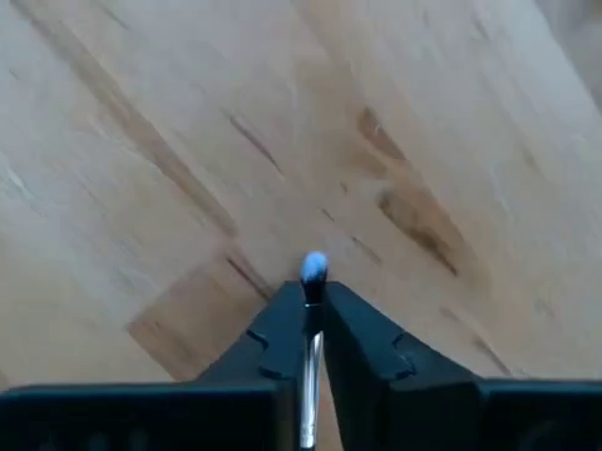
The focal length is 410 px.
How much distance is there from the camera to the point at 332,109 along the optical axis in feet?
0.284

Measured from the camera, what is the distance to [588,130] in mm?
93

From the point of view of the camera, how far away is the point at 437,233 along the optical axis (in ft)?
0.311

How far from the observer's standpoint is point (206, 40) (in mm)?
81

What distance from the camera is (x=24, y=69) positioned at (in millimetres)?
78

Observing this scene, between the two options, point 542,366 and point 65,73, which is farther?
point 542,366

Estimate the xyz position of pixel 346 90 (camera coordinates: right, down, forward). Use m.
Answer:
(0.009, -0.028, 0.086)

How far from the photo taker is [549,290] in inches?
3.96

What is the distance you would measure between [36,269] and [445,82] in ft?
0.321

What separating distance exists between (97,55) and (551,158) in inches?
3.92

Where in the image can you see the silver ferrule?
(310,376)

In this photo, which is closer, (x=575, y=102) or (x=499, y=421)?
(x=499, y=421)

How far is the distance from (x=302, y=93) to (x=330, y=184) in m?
0.020

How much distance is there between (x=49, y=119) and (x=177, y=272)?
0.042 m

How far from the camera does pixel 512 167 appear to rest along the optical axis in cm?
9.3

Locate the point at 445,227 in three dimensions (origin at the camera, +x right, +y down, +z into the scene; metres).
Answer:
(0.033, 0.000, 0.095)

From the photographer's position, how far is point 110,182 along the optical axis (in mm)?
85

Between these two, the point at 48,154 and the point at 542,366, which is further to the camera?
the point at 542,366
